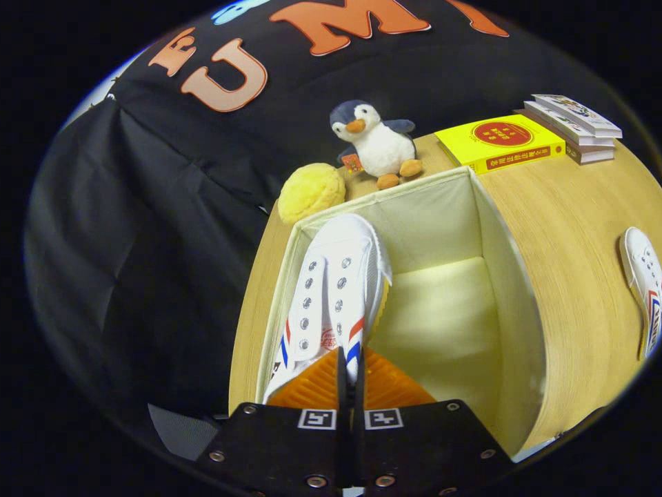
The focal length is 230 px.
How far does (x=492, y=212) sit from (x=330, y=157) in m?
0.716

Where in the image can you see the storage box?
(508, 276)

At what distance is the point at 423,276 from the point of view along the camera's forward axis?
0.299m

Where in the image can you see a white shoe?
(332,297)

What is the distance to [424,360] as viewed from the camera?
23.4cm

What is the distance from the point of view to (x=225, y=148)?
0.744 metres

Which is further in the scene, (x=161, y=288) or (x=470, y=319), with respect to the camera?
(x=161, y=288)

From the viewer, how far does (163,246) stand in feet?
2.239

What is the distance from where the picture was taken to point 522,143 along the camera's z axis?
273mm

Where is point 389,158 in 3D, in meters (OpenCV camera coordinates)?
(0.112, -0.206, 0.405)

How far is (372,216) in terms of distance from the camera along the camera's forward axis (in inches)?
8.53

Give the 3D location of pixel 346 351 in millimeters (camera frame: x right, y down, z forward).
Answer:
(8, 69, 120)

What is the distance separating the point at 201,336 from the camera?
0.718 meters

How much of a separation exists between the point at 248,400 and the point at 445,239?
0.489 metres

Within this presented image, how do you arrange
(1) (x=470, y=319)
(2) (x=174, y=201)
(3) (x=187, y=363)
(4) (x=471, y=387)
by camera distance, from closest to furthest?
(4) (x=471, y=387) → (1) (x=470, y=319) → (3) (x=187, y=363) → (2) (x=174, y=201)

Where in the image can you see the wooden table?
(577, 227)

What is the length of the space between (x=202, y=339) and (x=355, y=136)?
915mm

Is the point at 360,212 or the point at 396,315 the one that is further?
the point at 396,315

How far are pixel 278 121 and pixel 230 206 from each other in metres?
0.436

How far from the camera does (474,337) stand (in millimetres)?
213
